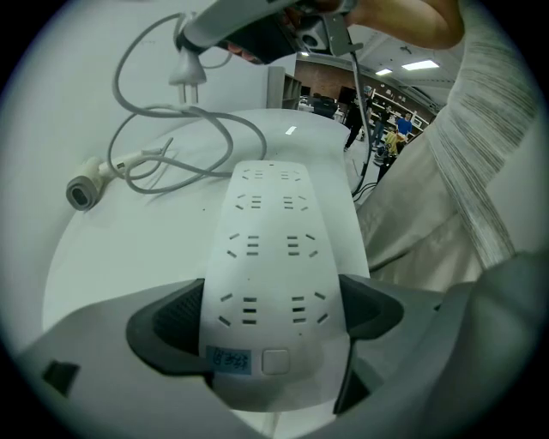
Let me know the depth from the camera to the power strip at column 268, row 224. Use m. Approximately 0.103 m.
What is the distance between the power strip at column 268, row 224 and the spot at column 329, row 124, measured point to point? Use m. Approximately 0.581 m.
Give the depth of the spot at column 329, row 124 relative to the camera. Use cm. Approximately 45.2 cm.
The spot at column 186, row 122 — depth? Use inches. Approximately 14.4 in.
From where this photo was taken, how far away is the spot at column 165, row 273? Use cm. Approximately 9.4 cm.
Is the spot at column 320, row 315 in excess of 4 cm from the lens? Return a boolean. True
